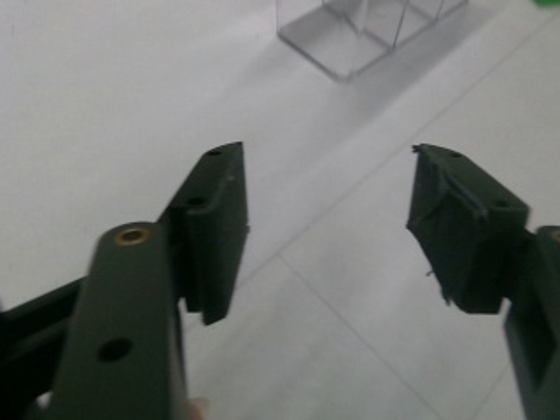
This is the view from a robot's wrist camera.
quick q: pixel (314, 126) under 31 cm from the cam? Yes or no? Yes.
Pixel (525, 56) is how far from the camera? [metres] About 0.213 m.
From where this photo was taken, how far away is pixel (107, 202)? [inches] 6.8 in, roughly.
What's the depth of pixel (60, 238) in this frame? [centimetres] The camera is 16.5 cm from pixel (60, 238).
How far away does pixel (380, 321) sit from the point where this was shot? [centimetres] 14.7 cm, roughly.
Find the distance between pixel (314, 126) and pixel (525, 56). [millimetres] roughly 138 mm
